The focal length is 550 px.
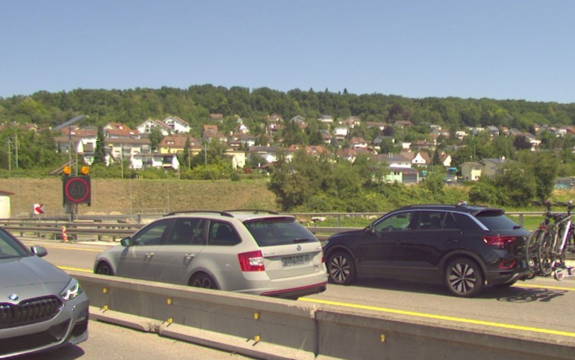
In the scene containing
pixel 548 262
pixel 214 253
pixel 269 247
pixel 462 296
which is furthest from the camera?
pixel 462 296

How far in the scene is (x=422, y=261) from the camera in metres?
9.39

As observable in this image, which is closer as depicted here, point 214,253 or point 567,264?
point 214,253

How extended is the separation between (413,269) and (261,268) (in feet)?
12.2

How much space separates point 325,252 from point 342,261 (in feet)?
1.35

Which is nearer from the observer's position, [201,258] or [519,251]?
[201,258]

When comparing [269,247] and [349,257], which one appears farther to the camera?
[349,257]

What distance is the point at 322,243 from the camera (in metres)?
7.19

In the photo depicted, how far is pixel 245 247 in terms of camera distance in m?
7.09

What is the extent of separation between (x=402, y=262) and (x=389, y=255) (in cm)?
28

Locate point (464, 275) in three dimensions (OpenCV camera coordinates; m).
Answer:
(2.90, 1.53, 8.81)

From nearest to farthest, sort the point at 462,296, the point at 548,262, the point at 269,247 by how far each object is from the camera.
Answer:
1. the point at 269,247
2. the point at 548,262
3. the point at 462,296

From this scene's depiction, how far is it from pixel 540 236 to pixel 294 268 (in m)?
4.06

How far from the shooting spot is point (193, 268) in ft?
25.1

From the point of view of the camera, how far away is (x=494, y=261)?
845 centimetres

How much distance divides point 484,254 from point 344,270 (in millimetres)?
2581

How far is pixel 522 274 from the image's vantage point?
329 inches

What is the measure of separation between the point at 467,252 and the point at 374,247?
1.86 meters

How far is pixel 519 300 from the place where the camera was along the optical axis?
8452 millimetres

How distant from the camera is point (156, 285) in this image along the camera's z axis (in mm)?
8343

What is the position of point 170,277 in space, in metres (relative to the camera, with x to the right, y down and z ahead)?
(-1.67, 1.36, 7.97)

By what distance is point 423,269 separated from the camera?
9.37 m

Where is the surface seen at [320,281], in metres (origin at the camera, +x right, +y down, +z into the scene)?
(0.43, 1.25, 6.88)
